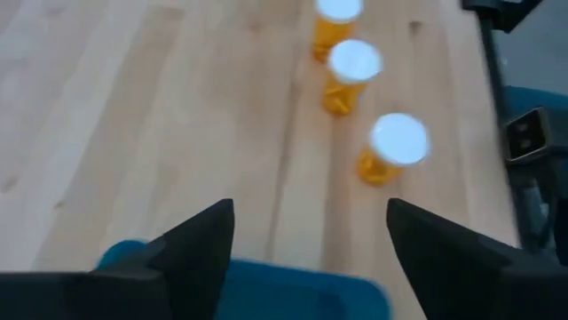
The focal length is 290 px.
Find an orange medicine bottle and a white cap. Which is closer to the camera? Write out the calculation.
Orange medicine bottle: at (328, 22), depth ≈ 28.0 cm
White cap: at (399, 139), depth ≈ 22.4 cm
Compare the depths: 22.4 < 28.0
Answer: white cap
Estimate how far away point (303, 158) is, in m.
0.284
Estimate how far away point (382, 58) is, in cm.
34.3
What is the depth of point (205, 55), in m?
0.325
